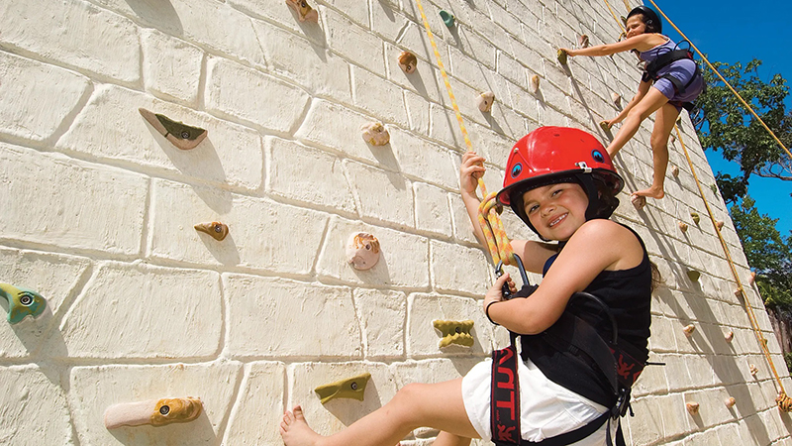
Query: From the viewpoint of this shot, is the climbing hold located at [153, 412] under 2000 mm away?
Result: yes
Query: From the viewpoint of this shot, is point [78, 261] under 700 mm away?
Result: no
Query: From the viewpoint of this shot, is point [40, 355] under 2000 mm away?
Result: yes
Query: From the viewpoint of this shot, is the black tank top under 3000 mm away?
Result: yes
Query: From the viewpoint of this shot, is point [239, 40] under 1000 mm away?
Result: no
